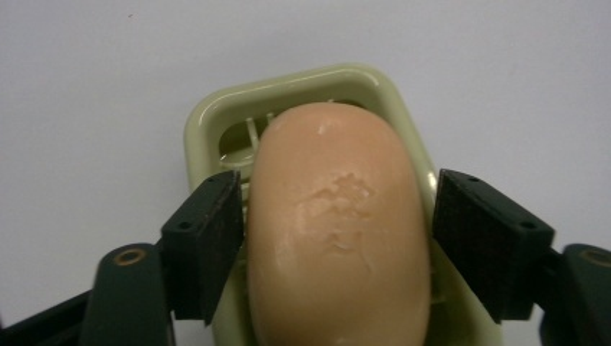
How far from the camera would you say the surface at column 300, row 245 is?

7.5 cm

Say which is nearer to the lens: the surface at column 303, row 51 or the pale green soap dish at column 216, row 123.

the pale green soap dish at column 216, row 123

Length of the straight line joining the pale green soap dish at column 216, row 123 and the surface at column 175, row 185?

4.1 cm

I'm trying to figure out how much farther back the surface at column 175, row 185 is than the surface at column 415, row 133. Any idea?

2.5 cm

